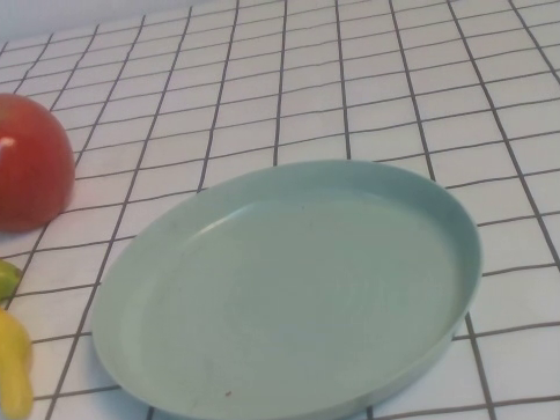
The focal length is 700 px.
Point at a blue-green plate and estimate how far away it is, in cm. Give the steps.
Location: (285, 295)
Opposite edges: (94, 346), (482, 249)
Size in pixels = sqrt((482 - 94)**2 + (346 - 249)**2) = 400 px
Real size ~ 19.7 cm
Depth = focal length * real size / size in pixels = 700 * 19.7 / 400 = 34.5 cm
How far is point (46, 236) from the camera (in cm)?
45.5
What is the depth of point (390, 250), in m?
0.384
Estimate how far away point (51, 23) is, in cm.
76.4
